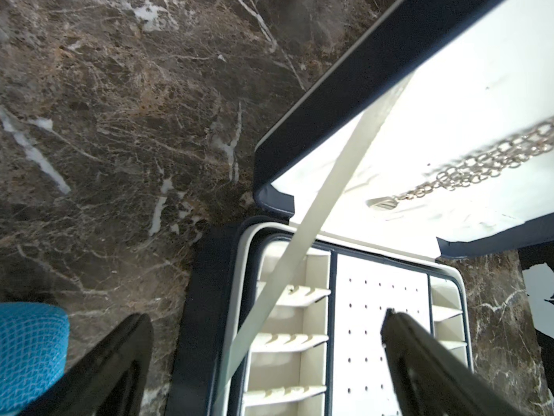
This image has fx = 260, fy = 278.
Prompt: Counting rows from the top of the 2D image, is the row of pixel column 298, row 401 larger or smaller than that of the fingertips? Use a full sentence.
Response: The row number is larger for pixel column 298, row 401.

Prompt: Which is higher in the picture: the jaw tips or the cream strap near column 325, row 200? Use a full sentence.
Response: The cream strap near column 325, row 200 is higher in the picture.

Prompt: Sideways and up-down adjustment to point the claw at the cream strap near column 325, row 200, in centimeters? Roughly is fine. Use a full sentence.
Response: Aligning the claw with the cream strap near column 325, row 200 in the gripper frame takes 2 centimetres to the right and 4 centimetres up.

